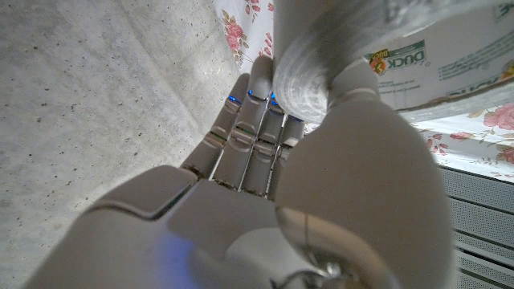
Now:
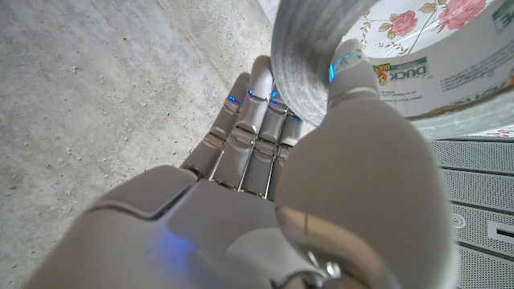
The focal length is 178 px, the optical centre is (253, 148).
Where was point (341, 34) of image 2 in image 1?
moved
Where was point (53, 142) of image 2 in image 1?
out of view
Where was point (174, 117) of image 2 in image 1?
[48, 54]
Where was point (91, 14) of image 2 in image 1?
out of view
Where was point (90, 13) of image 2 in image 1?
out of view
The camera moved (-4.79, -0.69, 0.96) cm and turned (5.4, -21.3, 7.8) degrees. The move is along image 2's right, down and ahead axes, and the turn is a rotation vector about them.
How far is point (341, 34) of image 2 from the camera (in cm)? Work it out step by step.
In image 1: it moved, so can't triangulate
Estimated depth ~ 7.4 cm
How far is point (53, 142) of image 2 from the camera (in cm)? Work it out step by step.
In image 1: out of view, so can't triangulate
Estimated depth ~ 31.2 cm
